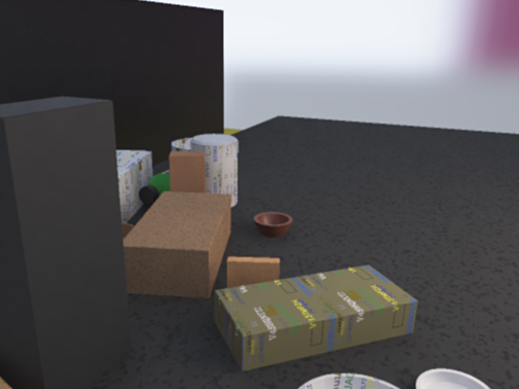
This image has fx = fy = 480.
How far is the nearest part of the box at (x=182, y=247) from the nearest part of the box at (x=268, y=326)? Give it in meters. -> 0.043
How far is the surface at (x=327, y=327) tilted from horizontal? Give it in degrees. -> 90
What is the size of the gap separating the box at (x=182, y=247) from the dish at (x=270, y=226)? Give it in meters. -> 0.032
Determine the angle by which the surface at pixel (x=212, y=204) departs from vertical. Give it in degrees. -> 90
